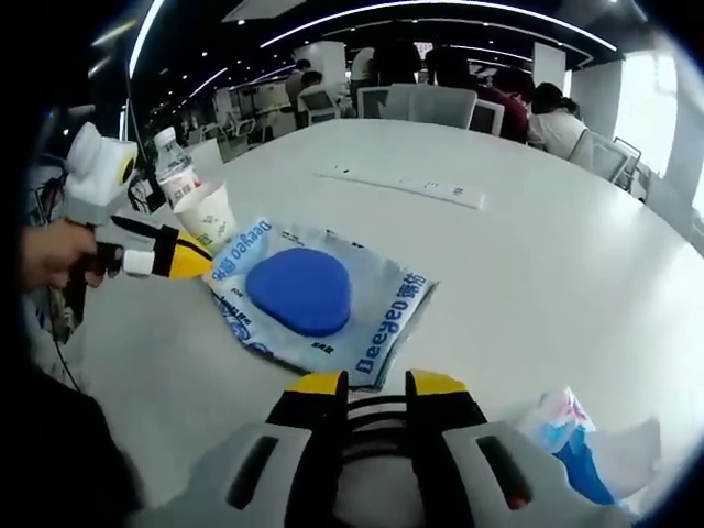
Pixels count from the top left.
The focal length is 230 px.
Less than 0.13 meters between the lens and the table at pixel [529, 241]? no
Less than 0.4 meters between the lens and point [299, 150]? no
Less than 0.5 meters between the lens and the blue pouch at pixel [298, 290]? yes
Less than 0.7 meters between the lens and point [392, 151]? yes
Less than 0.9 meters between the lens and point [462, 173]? yes
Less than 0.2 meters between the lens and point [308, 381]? yes
